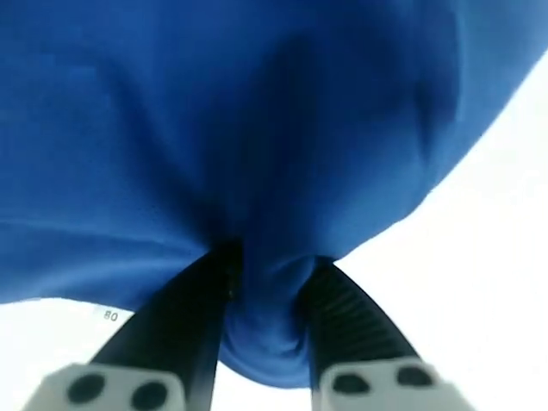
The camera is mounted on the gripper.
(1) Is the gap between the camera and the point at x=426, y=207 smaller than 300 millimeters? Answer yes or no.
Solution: Yes.
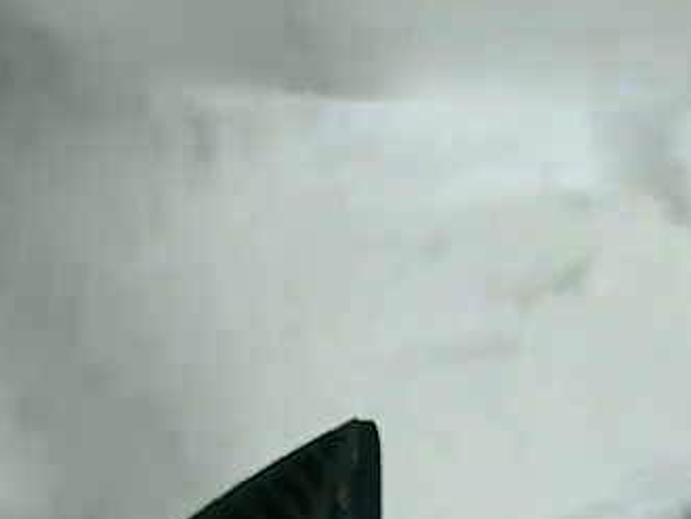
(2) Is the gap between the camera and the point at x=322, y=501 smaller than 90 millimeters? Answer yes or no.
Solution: No.
